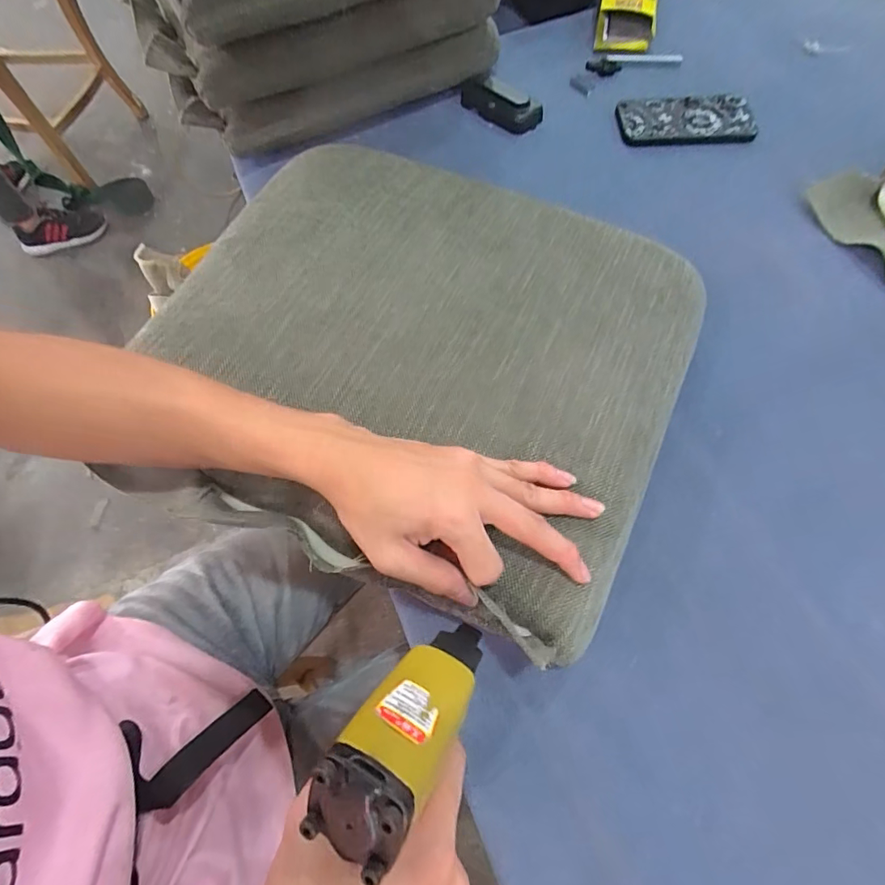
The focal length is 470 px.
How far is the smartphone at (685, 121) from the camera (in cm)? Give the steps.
Edge pixels: (617, 123), (754, 118)
Actual size across the view ≈ 17.1 cm
Size in the image = √((754 - 617)² + (123 - 118)²) = 137 px
Depth = focal length · actual size / size in the image = 470 · 17.1 / 137 = 58.7 cm
